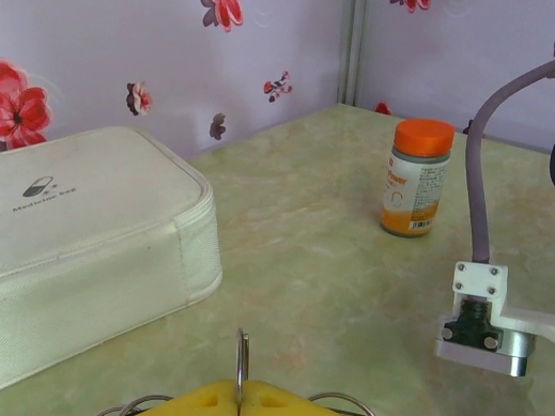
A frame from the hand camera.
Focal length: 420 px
**Question:** To slide the bottle near (422, 141) to the horizontal centre of the photo, which way should it move, right or left?
**Answer:** Left

**Question:** As the wrist camera sees it, which direction, left or right, takes the gripper away from contact with the bottle near (422, 141)?
**Answer:** Left

